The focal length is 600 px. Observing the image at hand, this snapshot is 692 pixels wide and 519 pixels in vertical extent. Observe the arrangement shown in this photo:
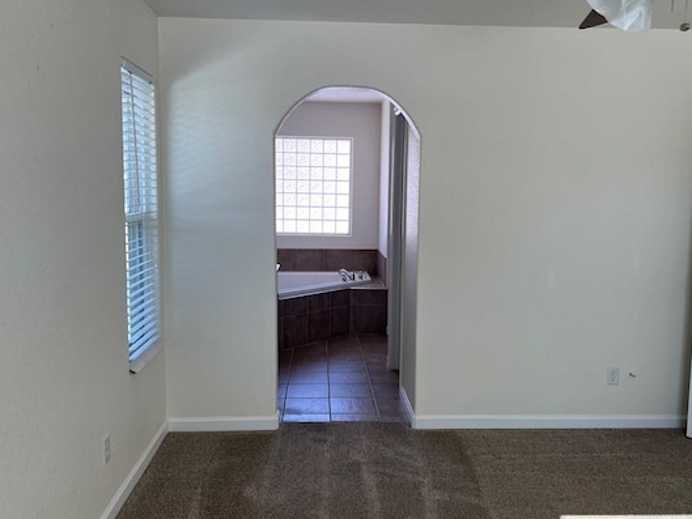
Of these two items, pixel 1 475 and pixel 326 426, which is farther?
pixel 326 426

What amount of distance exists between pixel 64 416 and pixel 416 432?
210cm

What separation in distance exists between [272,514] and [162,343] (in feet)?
4.20

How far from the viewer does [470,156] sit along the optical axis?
3499mm

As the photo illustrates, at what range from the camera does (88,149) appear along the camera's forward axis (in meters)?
2.33

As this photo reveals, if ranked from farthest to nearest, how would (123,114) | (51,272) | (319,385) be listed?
1. (319,385)
2. (123,114)
3. (51,272)

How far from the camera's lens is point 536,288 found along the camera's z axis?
3.61m

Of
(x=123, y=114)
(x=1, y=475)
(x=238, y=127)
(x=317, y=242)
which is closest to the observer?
(x=1, y=475)

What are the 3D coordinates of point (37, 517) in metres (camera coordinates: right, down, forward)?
(-0.98, 0.82, 1.91)

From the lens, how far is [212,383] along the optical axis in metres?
3.59

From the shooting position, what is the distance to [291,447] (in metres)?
3.36

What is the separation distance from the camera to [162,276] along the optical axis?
3.48m

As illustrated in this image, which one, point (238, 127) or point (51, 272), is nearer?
point (51, 272)

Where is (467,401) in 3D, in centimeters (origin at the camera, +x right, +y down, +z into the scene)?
(75, 87, 366)

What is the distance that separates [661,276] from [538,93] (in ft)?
4.39

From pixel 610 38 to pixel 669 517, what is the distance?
256cm

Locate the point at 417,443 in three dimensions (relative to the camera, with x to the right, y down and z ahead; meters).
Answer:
(0.41, 1.06, 3.42)

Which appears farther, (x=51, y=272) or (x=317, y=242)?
(x=317, y=242)

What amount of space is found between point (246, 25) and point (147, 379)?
2007mm

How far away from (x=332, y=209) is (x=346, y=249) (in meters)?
0.51

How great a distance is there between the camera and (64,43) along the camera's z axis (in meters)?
2.13

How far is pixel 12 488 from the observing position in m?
1.76

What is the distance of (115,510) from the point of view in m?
2.63
